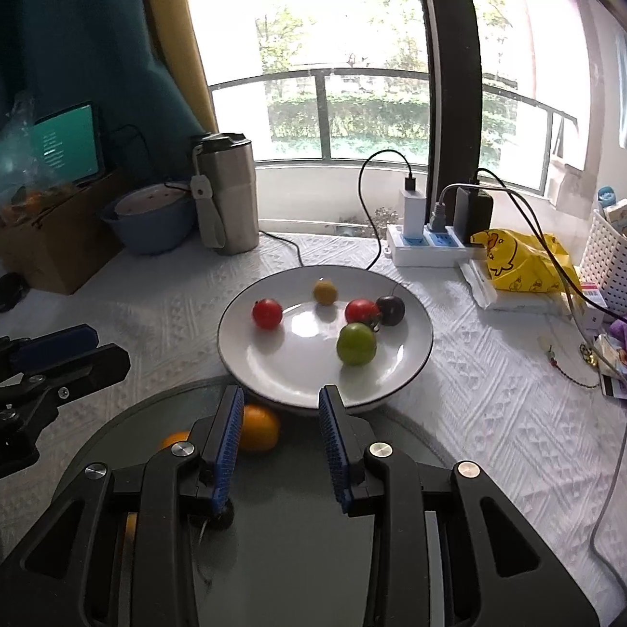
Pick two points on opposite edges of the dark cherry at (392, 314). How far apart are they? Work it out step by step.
Real span ≈ 2.7 cm
Opposite edges: (389, 296), (394, 326)
Span in pixels = sqrt((394 - 389)^2 + (326 - 296)^2) = 30 px
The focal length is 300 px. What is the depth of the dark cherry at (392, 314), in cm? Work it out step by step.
Depth = focal length * real span / span in pixels = 300 * 2.7 / 30 = 27.0 cm
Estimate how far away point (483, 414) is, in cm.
18.1
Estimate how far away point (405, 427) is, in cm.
18.8
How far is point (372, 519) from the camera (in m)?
0.142
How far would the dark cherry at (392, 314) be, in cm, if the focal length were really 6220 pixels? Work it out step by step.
Depth = focal length * real span / span in pixels = 6220 * 2.7 / 30 = 559.8 cm
